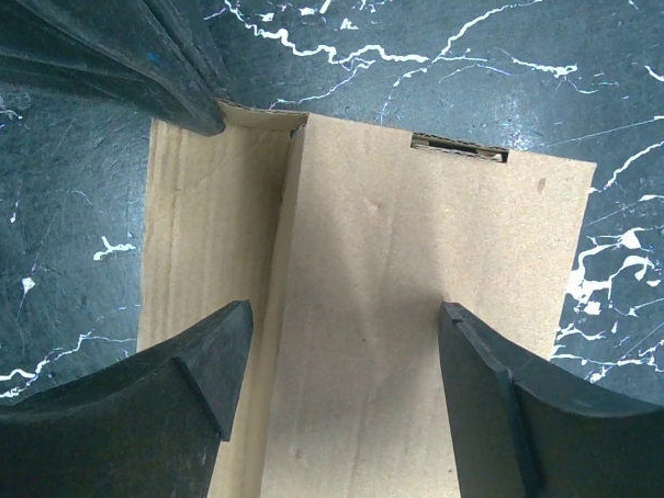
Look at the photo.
(1) Estimate depth: the spot at pixel [308, 161].
Options: 5.3 inches | 9.9 inches
Solution: 5.3 inches
(2) Determine whether the spot at pixel [465, 403] is positioned farther from the camera than the spot at pixel [373, 259].
Options: No | Yes
Solution: No
(3) Which is further into the scene, the spot at pixel [409, 179] or the spot at pixel [258, 154]?
Options: the spot at pixel [258, 154] | the spot at pixel [409, 179]
Solution: the spot at pixel [258, 154]
(4) Depth estimate for the spot at pixel [452, 341], please.
Options: 4.8 inches | 3.1 inches
Solution: 4.8 inches
(5) Work out how far the spot at pixel [409, 176] is from the camera's viewpoint.
Options: 1.5 inches | 0.8 inches | 5.4 inches | 2.8 inches
Solution: 5.4 inches
(6) Distance of the spot at pixel [409, 179] relative to the spot at pixel [452, 341]?
Options: 0.2 inches | 0.4 inches | 1.9 inches | 0.9 inches
Solution: 1.9 inches
(7) Not the pixel distance, the real one: how far is the spot at pixel [465, 403] from the spot at pixel [308, 161]?
Options: 6.7 inches | 3.0 inches | 4.5 inches
Solution: 3.0 inches
